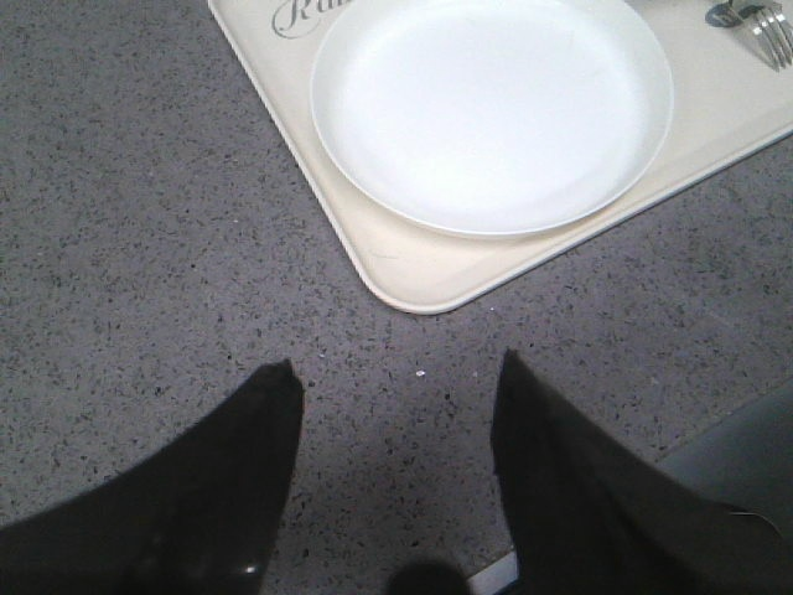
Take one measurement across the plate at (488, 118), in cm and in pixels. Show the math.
True span ~ 18.0 cm
Opposite edges: (312, 118), (670, 118)
Span in the image = 670 - 312 = 358 px
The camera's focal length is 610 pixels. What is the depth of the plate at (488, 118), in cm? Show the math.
Depth = focal length * true span / span in the image = 610 * 18.0 / 358 = 30.7 cm
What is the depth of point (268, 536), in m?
0.10
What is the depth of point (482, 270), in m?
0.29
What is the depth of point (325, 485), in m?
0.25
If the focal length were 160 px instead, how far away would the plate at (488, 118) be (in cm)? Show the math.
Depth = focal length * true span / span in the image = 160 * 18.0 / 358 = 8.0 cm
